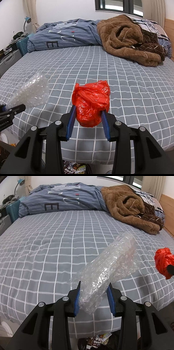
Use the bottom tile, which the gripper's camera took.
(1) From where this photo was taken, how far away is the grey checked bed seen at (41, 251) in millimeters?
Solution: 296 millimeters
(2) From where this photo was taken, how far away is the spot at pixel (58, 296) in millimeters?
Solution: 193 millimeters
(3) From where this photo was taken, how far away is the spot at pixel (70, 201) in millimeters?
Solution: 601 millimeters
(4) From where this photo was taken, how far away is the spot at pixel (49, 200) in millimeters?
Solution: 554 millimeters
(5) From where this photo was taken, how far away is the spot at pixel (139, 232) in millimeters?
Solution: 491 millimeters
